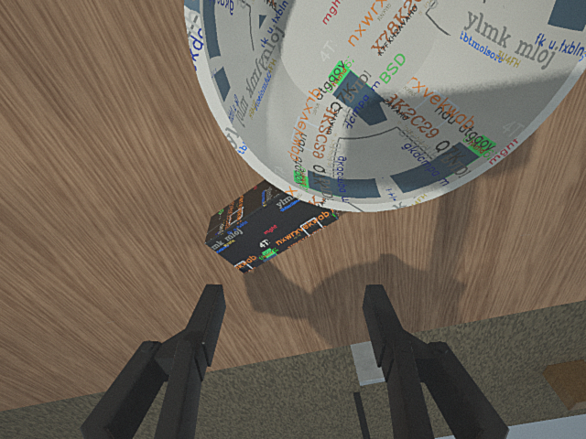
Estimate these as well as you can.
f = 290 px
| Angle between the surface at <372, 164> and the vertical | 20 degrees |
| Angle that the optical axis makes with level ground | 52 degrees |
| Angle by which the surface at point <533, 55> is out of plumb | 12 degrees |
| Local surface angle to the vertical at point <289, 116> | 34 degrees |
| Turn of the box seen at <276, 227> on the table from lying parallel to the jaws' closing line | 36 degrees |
